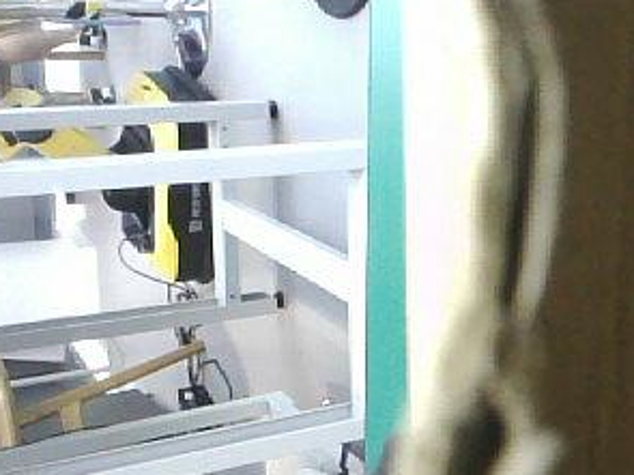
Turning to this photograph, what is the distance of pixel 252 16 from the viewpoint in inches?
126.07

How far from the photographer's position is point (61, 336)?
3.415 m

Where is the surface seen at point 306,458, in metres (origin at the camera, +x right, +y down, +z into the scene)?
(-0.025, 0.563, 2.726)

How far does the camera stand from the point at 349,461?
255.5 centimetres

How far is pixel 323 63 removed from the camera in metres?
2.749

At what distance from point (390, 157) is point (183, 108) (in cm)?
277.0

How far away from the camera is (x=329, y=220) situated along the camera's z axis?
2.674 m

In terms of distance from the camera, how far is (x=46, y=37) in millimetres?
3749

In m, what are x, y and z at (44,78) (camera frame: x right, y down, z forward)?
(-0.926, -0.548, 3.807)

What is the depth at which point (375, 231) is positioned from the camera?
1.909ft

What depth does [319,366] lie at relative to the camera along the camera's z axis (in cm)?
305.7

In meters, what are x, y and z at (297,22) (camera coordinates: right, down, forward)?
(-0.050, -0.577, 2.873)

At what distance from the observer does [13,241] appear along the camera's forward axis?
4359mm
